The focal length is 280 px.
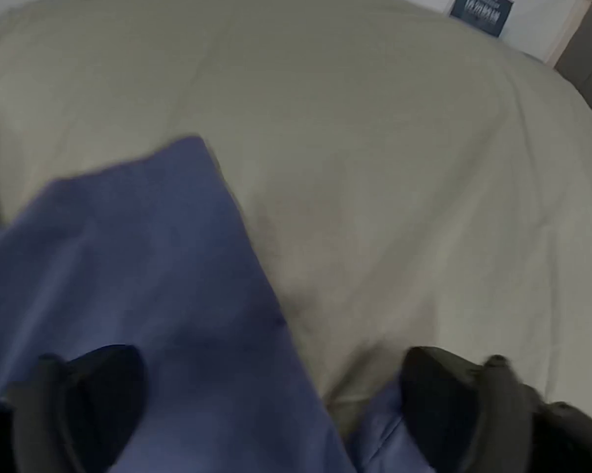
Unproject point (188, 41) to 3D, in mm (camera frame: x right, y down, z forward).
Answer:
(-99, -185, 208)

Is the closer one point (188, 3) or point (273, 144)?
point (273, 144)

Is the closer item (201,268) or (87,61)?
(201,268)

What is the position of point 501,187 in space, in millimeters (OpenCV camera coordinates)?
(164, -37, 182)

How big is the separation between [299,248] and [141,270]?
7.9 cm

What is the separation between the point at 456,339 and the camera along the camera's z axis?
0.418 feet

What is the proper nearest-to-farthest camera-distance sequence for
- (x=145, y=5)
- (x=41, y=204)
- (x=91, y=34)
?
1. (x=41, y=204)
2. (x=91, y=34)
3. (x=145, y=5)

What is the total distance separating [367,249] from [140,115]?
16.7 centimetres

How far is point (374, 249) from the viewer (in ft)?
0.465

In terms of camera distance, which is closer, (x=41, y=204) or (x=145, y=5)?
(x=41, y=204)

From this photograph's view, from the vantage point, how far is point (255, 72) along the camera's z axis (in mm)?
194

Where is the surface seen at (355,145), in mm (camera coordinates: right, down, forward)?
(39, -58, 172)

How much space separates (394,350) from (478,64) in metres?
0.409

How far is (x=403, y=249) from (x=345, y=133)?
85mm

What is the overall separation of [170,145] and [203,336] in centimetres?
11.2

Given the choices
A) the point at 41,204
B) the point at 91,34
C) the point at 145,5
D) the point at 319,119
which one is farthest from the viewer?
the point at 145,5

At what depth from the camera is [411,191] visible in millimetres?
163

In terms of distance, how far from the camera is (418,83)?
227mm

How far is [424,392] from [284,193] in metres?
0.114

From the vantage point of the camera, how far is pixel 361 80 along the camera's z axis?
0.210m

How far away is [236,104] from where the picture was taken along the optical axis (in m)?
0.173

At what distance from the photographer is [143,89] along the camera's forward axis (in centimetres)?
17.0

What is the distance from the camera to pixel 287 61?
208mm
